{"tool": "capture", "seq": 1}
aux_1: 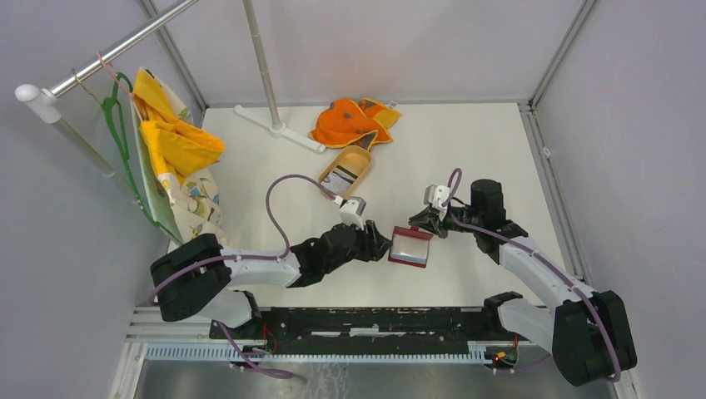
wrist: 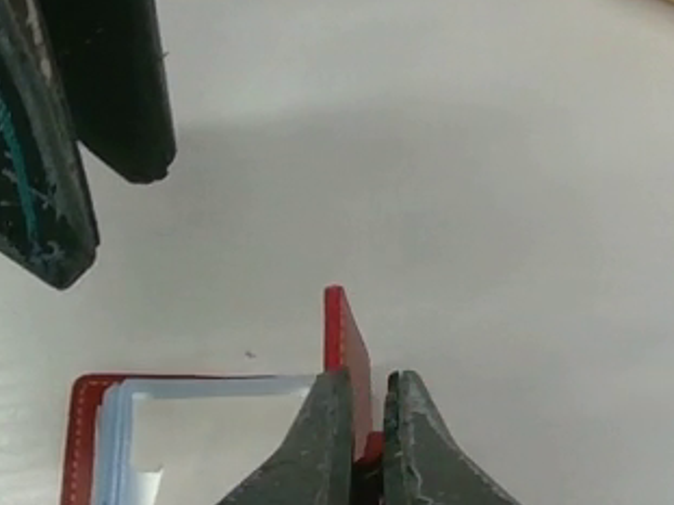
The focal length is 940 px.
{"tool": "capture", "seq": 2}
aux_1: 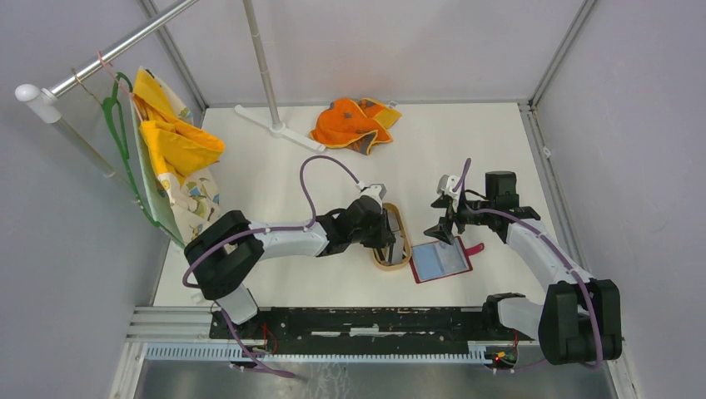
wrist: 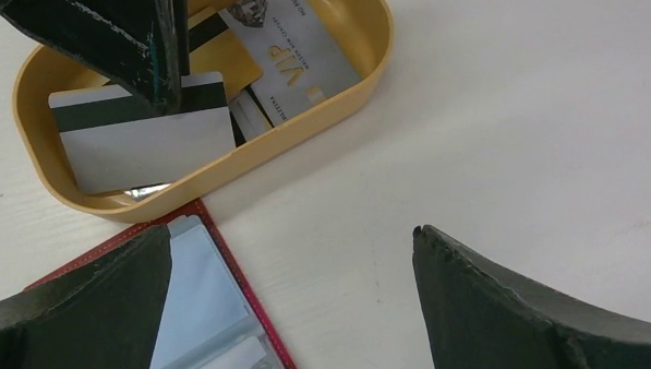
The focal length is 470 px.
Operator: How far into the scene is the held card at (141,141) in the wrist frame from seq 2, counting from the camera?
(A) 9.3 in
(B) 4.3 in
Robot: (A) 9.3 in
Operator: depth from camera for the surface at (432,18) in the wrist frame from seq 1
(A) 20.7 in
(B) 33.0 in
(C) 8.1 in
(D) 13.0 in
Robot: (D) 13.0 in
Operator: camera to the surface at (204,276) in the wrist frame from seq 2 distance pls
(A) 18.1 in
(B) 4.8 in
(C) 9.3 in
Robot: (C) 9.3 in
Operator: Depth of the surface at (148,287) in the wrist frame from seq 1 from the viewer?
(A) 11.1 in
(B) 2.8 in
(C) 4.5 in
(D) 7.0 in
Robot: (A) 11.1 in
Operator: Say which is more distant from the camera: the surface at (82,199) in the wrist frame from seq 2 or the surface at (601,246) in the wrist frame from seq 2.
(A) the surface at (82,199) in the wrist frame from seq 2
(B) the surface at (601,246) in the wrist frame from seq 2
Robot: (B) the surface at (601,246) in the wrist frame from seq 2
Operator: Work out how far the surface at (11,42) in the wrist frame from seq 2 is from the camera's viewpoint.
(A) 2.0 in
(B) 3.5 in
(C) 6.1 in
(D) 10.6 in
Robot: (D) 10.6 in
